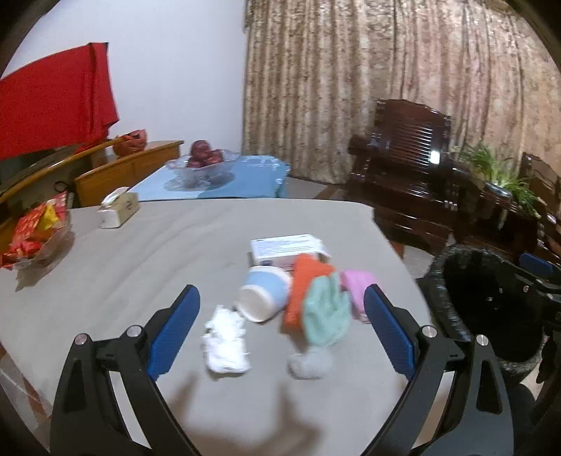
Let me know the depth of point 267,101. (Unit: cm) 215.9 cm.
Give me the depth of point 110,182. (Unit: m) 0.938 m.
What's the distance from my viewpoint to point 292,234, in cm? 44.7 cm.
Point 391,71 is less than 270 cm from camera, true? Yes.
